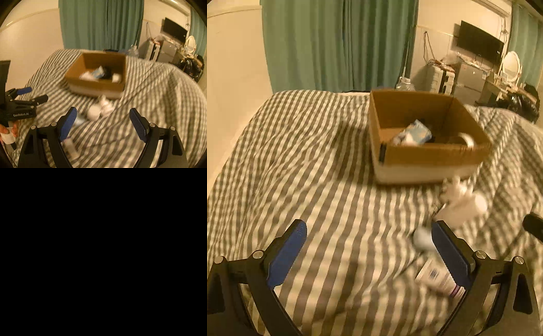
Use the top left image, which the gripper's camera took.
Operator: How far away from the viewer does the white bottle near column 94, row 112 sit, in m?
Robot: 0.211 meters
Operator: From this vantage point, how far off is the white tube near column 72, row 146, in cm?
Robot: 15.7 centimeters
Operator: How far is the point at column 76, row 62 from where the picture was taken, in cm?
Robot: 33.6 centimeters
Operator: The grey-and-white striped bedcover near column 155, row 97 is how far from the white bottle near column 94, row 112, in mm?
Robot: 232 millimeters
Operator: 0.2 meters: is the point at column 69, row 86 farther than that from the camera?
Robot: Yes
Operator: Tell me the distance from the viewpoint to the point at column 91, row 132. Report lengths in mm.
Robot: 216 millimeters
